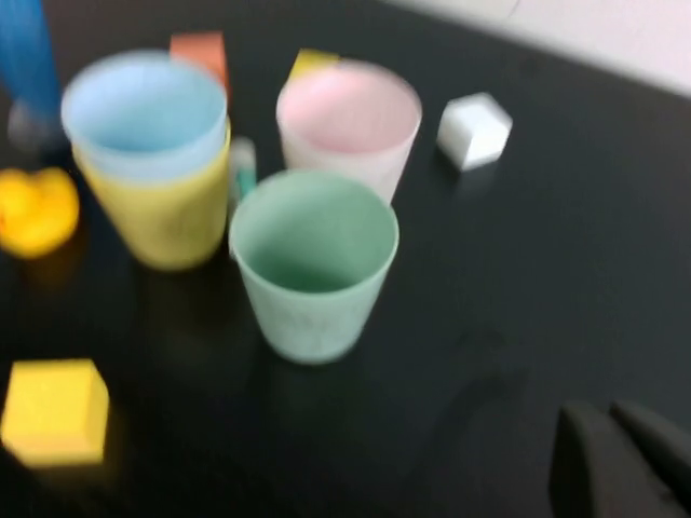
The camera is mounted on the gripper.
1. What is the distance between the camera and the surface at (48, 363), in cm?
It's 35.4 centimetres away.
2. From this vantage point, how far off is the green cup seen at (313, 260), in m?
The green cup seen at (313, 260) sits about 0.382 metres away.
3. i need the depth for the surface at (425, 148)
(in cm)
Approximately 48.4 centimetres.
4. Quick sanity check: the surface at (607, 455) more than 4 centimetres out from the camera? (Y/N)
Y
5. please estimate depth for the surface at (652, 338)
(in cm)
About 38.4 centimetres.
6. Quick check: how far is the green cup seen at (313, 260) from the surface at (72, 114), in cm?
Close to 14.8 centimetres.
